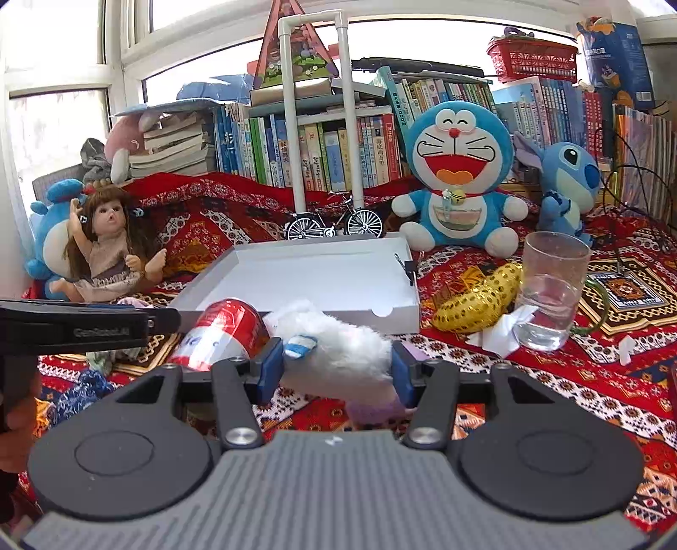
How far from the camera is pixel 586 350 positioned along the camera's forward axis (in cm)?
23.8

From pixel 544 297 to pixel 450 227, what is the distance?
0.25 metres

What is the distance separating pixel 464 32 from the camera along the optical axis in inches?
22.52

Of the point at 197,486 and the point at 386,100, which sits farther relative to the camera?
the point at 386,100

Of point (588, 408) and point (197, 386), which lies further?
point (588, 408)

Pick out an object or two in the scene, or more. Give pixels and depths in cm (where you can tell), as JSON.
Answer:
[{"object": "box", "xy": [321, 275], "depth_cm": 46.4}, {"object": "glass", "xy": [550, 288]}, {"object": "white fluffy plush", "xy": [338, 350], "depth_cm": 13.6}, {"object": "blue cat plush", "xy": [456, 186], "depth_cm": 44.2}, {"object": "blue alien plush", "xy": [567, 186], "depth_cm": 41.7}]

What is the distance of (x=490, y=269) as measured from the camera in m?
0.42

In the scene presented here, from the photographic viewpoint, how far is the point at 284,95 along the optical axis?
1.712ft

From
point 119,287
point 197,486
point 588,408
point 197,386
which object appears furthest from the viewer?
point 119,287

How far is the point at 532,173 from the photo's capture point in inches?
20.05

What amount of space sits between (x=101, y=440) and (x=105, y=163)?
2.626 feet

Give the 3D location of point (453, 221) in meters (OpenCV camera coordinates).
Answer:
(0.188, -0.075, 0.471)

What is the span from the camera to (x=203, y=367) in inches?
8.45

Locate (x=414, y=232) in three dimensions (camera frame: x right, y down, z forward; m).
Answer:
(0.130, -0.059, 0.498)

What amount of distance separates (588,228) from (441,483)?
2.188 ft

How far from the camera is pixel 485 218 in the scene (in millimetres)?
454

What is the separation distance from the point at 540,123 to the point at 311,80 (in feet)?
1.56

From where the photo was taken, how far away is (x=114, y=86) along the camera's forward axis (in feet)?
2.14
